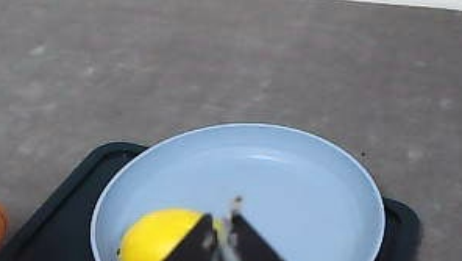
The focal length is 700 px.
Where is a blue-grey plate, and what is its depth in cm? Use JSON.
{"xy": [311, 199], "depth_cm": 50.8}
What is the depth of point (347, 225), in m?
0.481
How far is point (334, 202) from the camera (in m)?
0.499
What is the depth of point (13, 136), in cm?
61.5
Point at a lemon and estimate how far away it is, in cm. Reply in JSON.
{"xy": [155, 235], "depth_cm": 42.5}
